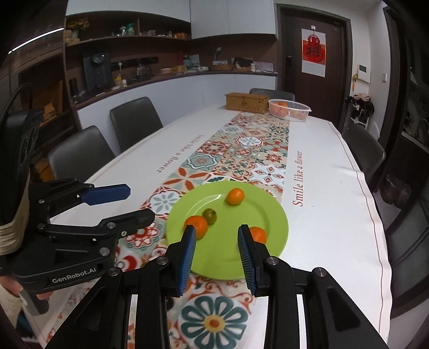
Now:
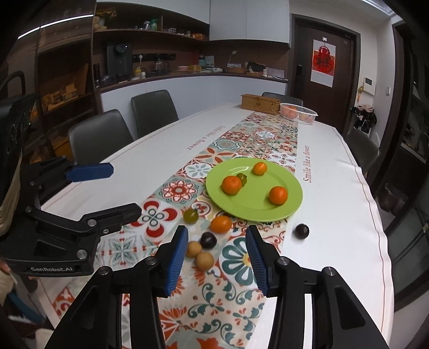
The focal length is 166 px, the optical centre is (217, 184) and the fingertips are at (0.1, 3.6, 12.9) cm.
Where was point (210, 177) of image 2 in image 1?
[172, 216]
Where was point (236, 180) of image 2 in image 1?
[200, 222]
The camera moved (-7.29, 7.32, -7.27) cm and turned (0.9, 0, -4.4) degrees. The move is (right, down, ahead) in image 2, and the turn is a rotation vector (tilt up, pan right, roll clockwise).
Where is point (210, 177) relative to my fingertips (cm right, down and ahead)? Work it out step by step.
Same point in image 1: (172, 216)
Lens distortion: small
Without the rotation = (172, 216) rotated by (-0.9, 0, 4.4) degrees = (169, 215)
Parallax in x = 169 - 210 = -41 px
Pixels from centre = 169 - 217 = -48 px
Depth = (focal length * move right - pixels from centre * move ahead) / parallax = (166 * (-7.29) - (-48) * (-7.27)) / (-41) = (-1210.14 - 348.96) / (-41) = -1559.1 / (-41) = 38.0 cm
Right of the camera = (x - centre x) * depth / focal length = (210 - 217) * 38.0 / 166 = -1.6 cm
Down from the camera = (y - centre y) * depth / focal length = (177 - 184) * 38.0 / 166 = -1.6 cm
From the fingertips = (right, down, depth) - fingertips = (-1.6, -1.6, 38.0) - (0.1, 3.6, 12.9) = (-1.7, -5.2, 25.1) cm
Is that point where the fingertips would close? no
